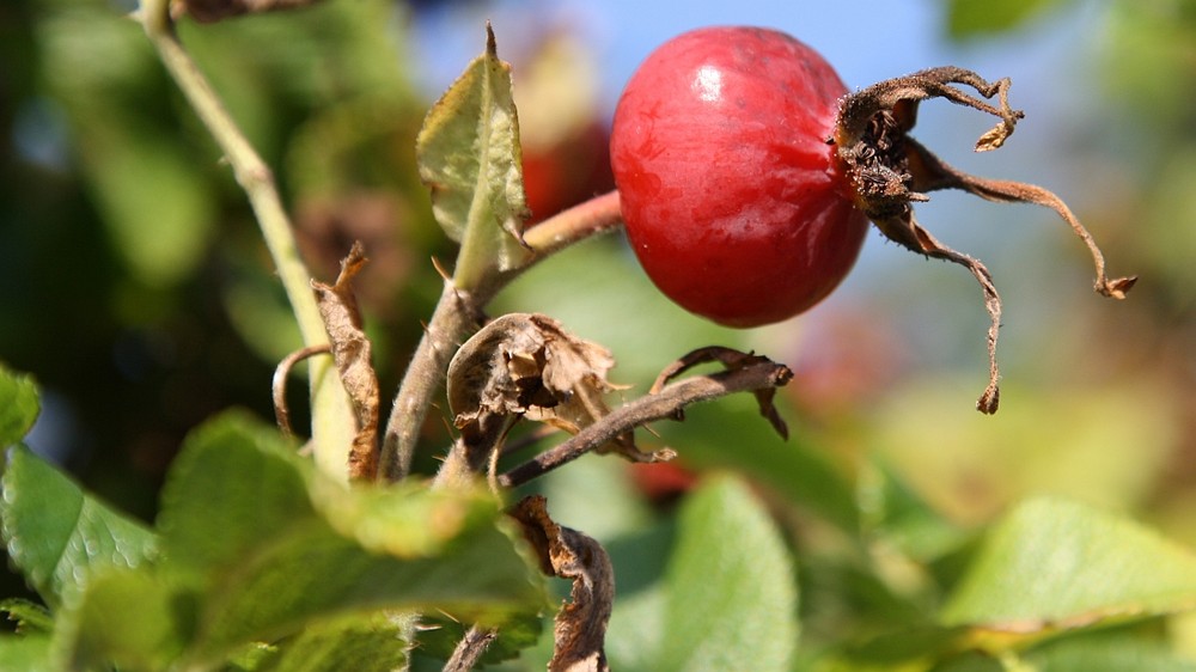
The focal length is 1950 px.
Prompt: the ripe red fruit @ column 791, row 175, width
Tell me briefly.
Response: 23 mm or so.

Prompt: What is the longest dimension of the ripe red fruit @ column 791, row 175? Tell me briefly.
Response: close to 45 mm

Prompt: How long is the thin branch @ column 650, row 413 at its longest point? Tell me briefly.
Response: That's around 25 mm.

Prompt: Let's figure out how wide the thin branch @ column 650, row 413 is. Tell me briefly.
Response: About 2 mm, judging by the image.

Prompt: Ranking the green leaf @ column 296, row 560 and the dried sepal @ column 921, row 172 by distance from the camera, which comes out farther? Tell me briefly.
Response: The more distant is the dried sepal.

Prompt: How long is the dried sepal @ column 921, row 172, measured along its longest visible side? Tell me briefly.
Response: Roughly 27 mm.

Prompt: Estimate the camera's range to the thin branch @ column 650, row 413. Tell me briefly.
Response: I'd say 157 mm.

Prompt: How far off is the ripe red fruit @ column 791, row 175 from whoever took this picture? Tell me briefly.
Response: 161 mm, roughly.

